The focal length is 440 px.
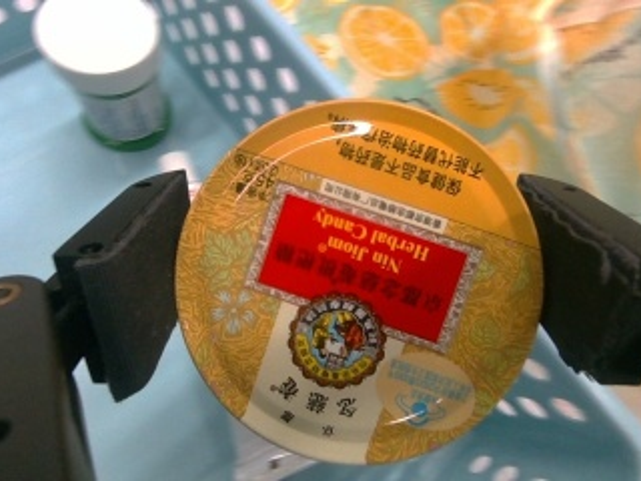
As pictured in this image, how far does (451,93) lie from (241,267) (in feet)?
0.617

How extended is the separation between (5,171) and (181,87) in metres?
0.086

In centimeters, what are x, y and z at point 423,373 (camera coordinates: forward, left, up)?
(7.5, -1.8, -2.3)

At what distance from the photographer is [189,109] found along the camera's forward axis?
0.683ft

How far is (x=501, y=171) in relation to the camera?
0.246 feet

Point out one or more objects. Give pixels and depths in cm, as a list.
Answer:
- candy tin [357, 279]: 7.4 cm
- small white-capped bottle [105, 67]: 14.8 cm

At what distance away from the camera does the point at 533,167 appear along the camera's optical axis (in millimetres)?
195

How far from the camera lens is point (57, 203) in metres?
0.185

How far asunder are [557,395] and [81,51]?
0.189 m

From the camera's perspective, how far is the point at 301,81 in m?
0.138

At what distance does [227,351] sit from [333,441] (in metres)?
0.024

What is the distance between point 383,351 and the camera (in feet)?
0.244

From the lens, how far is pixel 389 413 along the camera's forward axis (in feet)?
0.246

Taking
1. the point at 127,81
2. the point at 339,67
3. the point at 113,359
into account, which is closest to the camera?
the point at 113,359

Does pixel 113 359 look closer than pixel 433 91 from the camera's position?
Yes

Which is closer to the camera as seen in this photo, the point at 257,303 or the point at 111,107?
the point at 257,303

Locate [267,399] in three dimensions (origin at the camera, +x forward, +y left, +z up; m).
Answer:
(0.075, 0.009, -0.028)

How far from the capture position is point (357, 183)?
0.075 m
